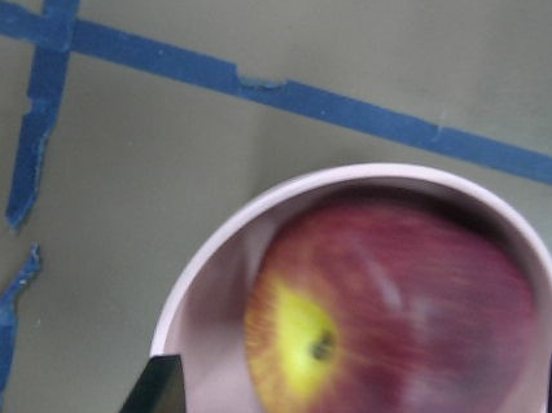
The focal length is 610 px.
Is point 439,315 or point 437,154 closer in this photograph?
point 439,315

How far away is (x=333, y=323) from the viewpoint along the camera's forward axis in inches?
6.99

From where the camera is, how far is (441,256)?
0.577ft

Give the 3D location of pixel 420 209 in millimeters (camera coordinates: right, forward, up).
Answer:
(46, 191, -1)

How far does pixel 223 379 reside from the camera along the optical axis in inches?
8.37

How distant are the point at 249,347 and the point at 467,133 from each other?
4.10 inches

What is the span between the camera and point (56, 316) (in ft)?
0.689

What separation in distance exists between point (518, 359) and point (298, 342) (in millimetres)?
69

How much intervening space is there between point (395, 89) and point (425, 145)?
0.072 feet

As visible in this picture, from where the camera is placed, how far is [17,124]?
7.62 inches

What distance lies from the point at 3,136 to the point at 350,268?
0.375ft

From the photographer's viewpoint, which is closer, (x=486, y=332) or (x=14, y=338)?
(x=486, y=332)

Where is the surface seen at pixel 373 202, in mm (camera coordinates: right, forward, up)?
(31, 191, 1)

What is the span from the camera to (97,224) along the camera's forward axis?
0.203 m

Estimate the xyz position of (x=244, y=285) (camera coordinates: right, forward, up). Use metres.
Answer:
(-0.011, 0.207, -0.027)

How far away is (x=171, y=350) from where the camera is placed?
203 millimetres

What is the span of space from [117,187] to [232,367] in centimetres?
7.4

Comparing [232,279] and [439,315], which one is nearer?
[439,315]

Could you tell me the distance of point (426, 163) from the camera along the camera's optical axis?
0.208m

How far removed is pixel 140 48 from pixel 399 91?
8.4 cm

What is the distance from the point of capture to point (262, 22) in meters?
0.192
